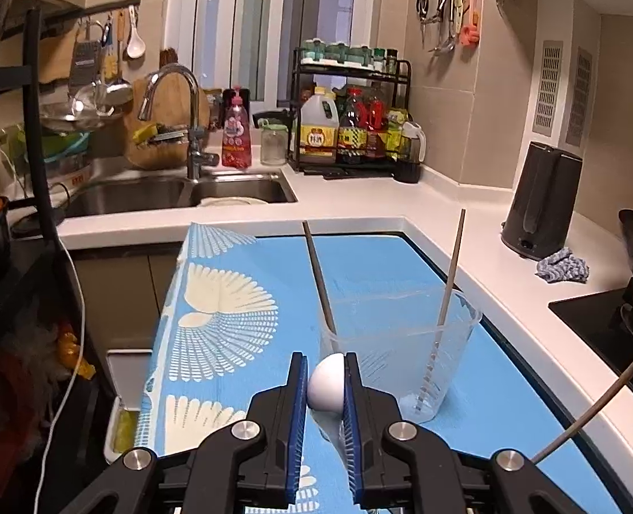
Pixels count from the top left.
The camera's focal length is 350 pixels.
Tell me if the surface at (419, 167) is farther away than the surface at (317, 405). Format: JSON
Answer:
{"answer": true}
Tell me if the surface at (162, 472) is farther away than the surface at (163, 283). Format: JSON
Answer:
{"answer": false}
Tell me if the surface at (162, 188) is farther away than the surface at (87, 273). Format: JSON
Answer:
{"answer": true}
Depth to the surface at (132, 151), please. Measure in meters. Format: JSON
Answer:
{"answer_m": 1.039}
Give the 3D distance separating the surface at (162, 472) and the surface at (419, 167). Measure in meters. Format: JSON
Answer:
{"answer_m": 1.162}
